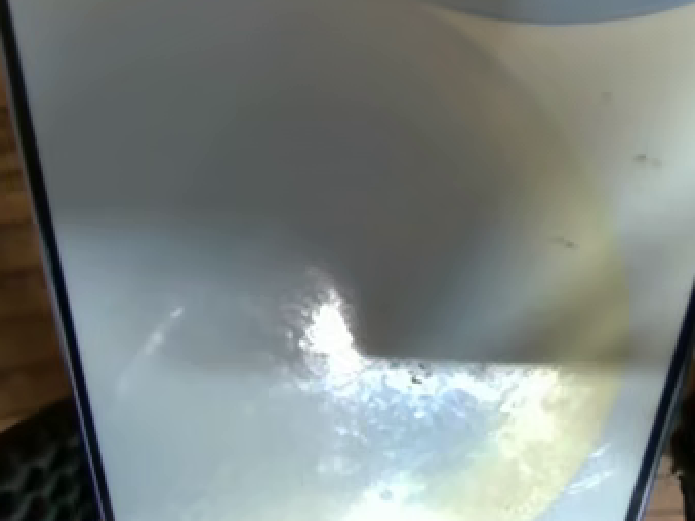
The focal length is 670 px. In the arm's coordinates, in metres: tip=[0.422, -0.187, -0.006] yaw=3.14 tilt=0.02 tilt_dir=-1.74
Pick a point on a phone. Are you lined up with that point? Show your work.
Phone: pixel (392, 48)
Going straight down, the gripper lands at: (362, 435)
Error right in the image ≈ 0.003 m
Error up in the image ≈ 0.057 m
Image right, in the arm's axes = (cos(yaw), sin(yaw)) = (cos(3.14), sin(3.14)) = (-1.000, 0.002)
Image up, in the arm's axes = (-sin(yaw), cos(yaw)) = (-0.002, -1.000)
Move = error right · image right + error up · image up = 0.003 · (-1.000, 0.002) + 0.057 · (-0.002, -1.000) = (-0.003, -0.057) m
New position = tip + move = (0.422, -0.187) + (-0.003, -0.057) = (0.419, -0.244) m
Distance to move = √((-0.003)² + (-0.057)²) = 0.057 m
Lined up (within 0.02 m)? 0.057 ≥ 0.02, so no
